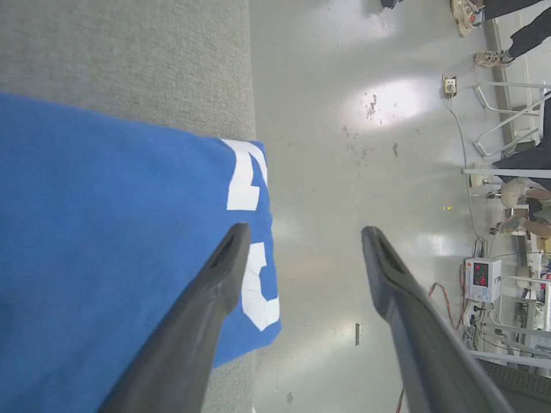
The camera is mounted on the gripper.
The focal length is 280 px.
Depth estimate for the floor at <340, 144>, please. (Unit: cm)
Estimated at 99.5 cm.
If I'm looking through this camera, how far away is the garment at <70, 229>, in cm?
Approximately 11.8 cm.
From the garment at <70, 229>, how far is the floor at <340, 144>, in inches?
~37.8 in
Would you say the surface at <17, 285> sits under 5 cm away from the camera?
No.
